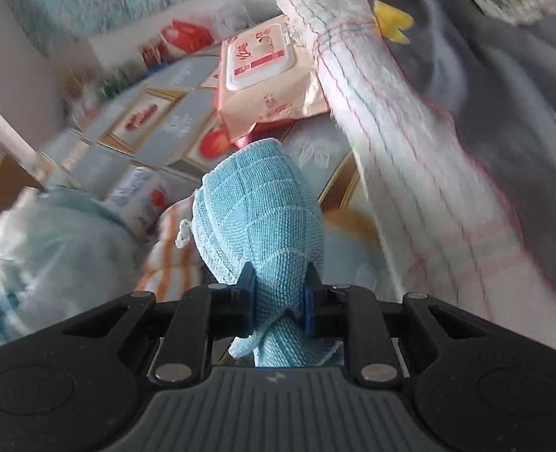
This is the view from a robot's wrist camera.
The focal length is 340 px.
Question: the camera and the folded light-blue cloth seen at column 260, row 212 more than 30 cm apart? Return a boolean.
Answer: false

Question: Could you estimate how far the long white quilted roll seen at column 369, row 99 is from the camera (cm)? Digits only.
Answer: 25.2

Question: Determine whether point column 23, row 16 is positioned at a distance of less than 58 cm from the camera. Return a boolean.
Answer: false

